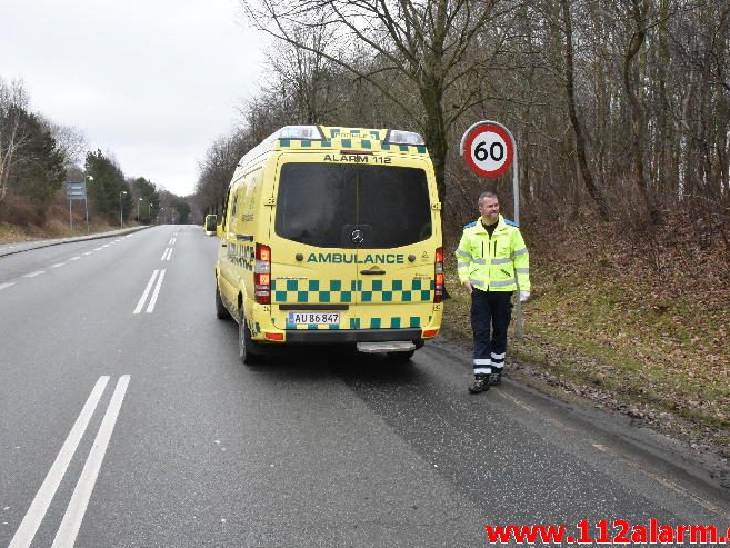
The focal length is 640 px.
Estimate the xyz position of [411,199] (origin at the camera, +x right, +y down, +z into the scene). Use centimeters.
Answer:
(48, -76, 655)

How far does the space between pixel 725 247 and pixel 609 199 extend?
4.41 m

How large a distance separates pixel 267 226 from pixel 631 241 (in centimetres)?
919

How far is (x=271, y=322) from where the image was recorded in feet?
20.5

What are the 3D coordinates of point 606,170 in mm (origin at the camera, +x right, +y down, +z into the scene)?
(6748, -2893, 18002)

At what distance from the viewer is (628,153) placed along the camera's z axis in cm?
1666

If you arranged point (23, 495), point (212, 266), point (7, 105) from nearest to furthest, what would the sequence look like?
1. point (23, 495)
2. point (212, 266)
3. point (7, 105)

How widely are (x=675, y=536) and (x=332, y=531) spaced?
68.5 inches

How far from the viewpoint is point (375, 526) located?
132 inches

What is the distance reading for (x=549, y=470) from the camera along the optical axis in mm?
4111

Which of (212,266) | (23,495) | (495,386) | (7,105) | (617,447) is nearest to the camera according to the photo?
(23,495)

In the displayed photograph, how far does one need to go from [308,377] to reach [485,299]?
196 cm

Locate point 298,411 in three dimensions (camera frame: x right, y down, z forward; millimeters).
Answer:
(-564, 1164, 5395)

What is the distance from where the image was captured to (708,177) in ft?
39.3

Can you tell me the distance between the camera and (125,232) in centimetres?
6964

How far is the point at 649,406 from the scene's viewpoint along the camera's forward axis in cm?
544

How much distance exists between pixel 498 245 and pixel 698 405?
2.17m

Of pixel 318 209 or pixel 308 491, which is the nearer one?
pixel 308 491

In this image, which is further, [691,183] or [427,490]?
[691,183]

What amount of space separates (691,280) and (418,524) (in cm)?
859

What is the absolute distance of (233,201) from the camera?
340 inches

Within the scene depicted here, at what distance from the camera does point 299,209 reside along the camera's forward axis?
6.28 metres
